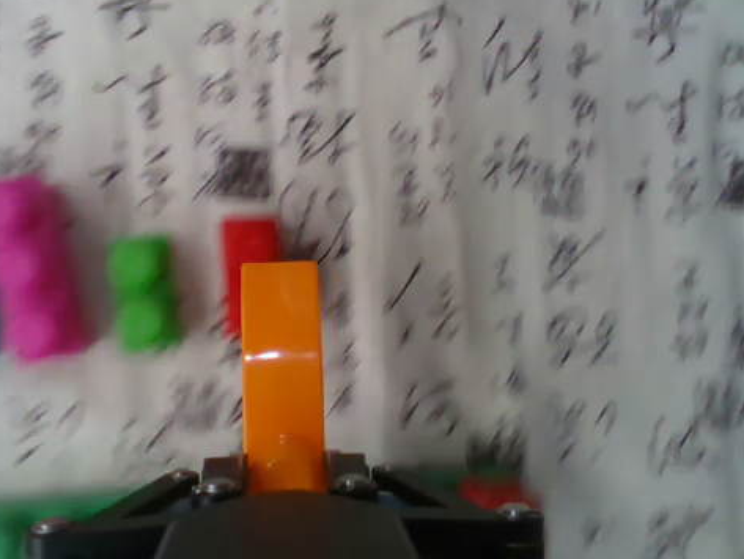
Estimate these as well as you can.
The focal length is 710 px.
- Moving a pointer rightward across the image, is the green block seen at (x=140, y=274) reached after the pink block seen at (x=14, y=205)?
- yes
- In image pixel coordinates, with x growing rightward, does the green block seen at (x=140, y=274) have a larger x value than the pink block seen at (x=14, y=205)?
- yes
